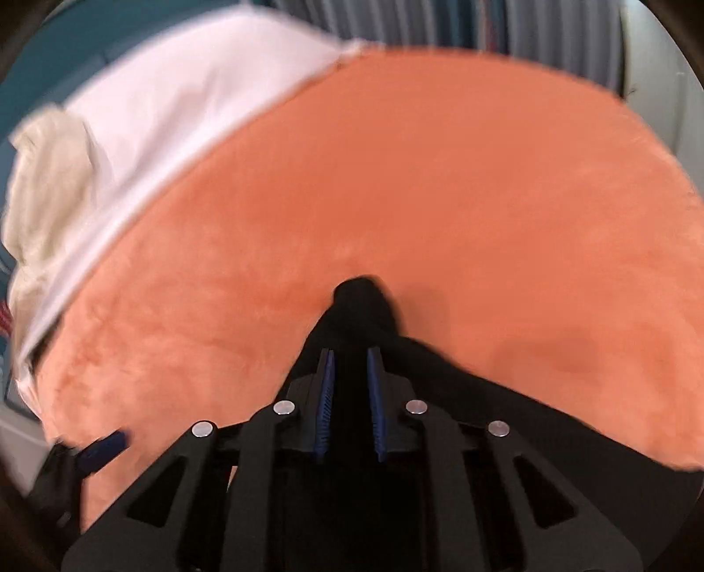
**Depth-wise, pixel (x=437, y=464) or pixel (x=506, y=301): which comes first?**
pixel (x=437, y=464)

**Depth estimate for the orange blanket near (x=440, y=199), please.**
9.7 inches

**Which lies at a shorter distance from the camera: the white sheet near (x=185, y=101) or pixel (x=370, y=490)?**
pixel (x=370, y=490)

